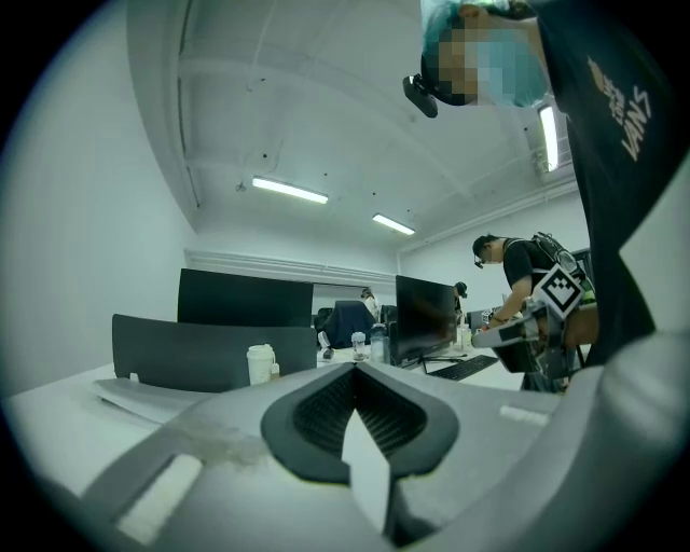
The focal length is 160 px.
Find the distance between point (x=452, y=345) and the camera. 1.058 metres
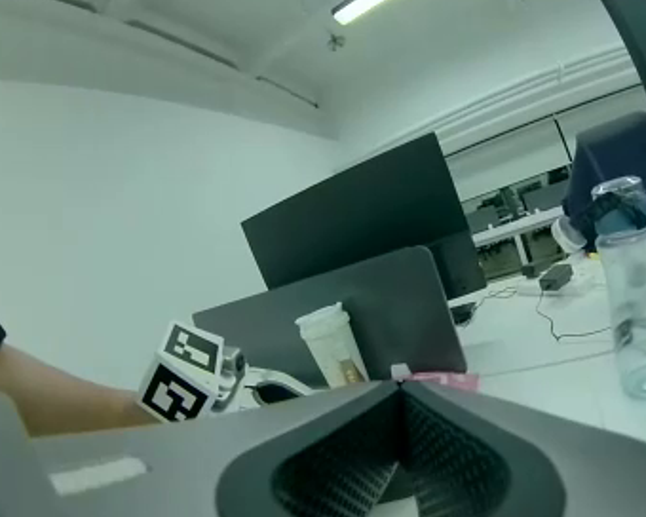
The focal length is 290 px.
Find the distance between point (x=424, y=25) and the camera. 2.492 metres
